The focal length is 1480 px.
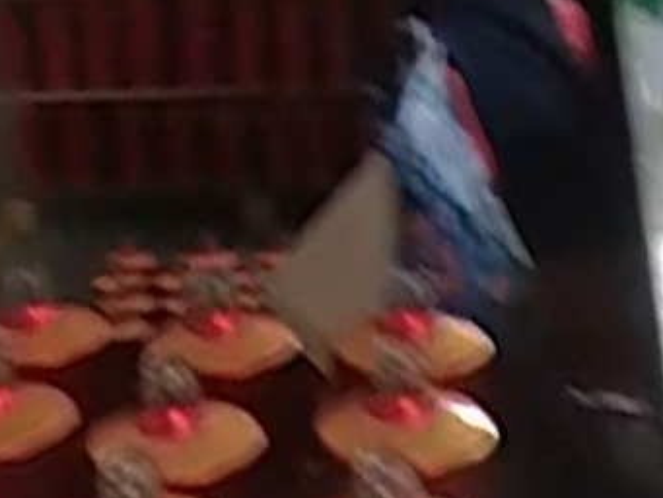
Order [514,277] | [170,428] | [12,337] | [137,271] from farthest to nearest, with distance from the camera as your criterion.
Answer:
[137,271] → [514,277] → [12,337] → [170,428]

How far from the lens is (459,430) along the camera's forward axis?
671 mm

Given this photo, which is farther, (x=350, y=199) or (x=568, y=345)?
(x=568, y=345)

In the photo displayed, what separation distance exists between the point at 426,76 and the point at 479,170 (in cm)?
10.2

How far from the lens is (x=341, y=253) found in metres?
1.483

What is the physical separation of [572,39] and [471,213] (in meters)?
0.408

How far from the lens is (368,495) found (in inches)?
22.74

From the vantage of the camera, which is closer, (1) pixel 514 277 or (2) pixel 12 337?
(2) pixel 12 337

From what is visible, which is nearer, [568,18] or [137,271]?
[568,18]

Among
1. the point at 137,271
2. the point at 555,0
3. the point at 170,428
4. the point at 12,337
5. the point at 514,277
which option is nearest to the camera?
the point at 170,428

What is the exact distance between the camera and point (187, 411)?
0.683 m

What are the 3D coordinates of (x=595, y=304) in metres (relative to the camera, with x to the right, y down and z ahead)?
(0.313, 0.066, 1.794)

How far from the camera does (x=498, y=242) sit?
145.0cm

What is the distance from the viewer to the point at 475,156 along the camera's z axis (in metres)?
1.410

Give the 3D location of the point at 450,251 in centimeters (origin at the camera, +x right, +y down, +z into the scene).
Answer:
(11.3, 0.3, 143.5)

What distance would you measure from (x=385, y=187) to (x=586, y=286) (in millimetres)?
416

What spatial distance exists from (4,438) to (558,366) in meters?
1.165

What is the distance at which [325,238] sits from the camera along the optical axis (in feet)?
4.859

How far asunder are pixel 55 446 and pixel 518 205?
3.882 feet

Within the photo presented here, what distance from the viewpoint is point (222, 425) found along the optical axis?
0.681m

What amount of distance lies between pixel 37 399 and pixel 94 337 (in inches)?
3.54

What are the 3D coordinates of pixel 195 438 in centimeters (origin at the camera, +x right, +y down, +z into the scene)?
(-6.2, 8.6, 66.7)

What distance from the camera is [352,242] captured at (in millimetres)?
1496
